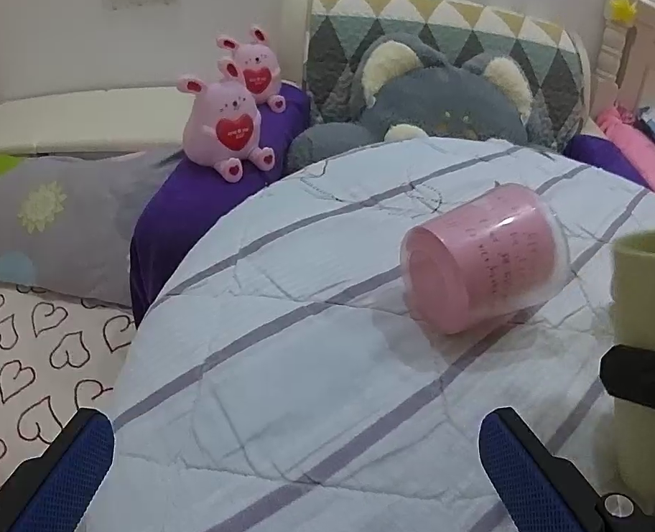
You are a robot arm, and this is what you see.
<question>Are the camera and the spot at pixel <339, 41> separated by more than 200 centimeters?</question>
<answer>Nope</answer>
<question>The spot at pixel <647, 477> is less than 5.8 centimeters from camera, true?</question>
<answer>Nope</answer>
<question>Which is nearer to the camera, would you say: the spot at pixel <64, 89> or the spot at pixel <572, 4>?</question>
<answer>The spot at pixel <572, 4> is closer.</answer>
